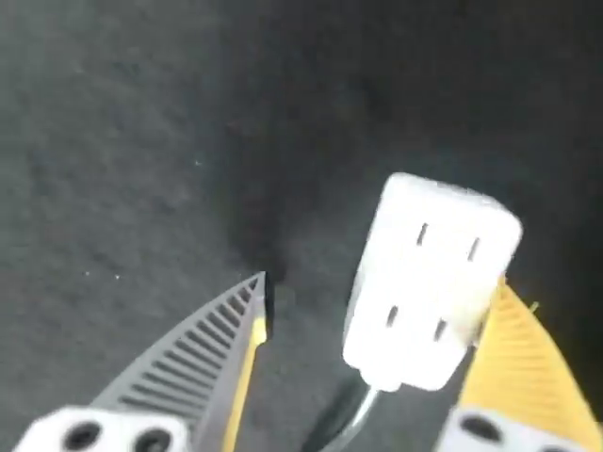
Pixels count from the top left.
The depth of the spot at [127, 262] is 137 millimetres.
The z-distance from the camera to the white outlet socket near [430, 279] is 99 millimetres.
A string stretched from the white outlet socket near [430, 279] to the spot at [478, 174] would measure 36 millimetres.
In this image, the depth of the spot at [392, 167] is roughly 118 millimetres.
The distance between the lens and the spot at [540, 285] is 123 millimetres.
